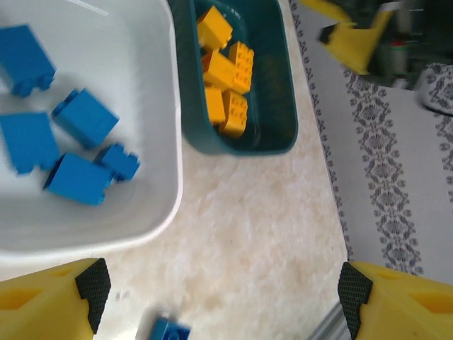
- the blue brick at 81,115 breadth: 0.05 metres.
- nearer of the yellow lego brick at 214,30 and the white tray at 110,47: The white tray.
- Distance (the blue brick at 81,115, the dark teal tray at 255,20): 0.30 metres.
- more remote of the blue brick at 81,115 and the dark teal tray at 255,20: The dark teal tray.
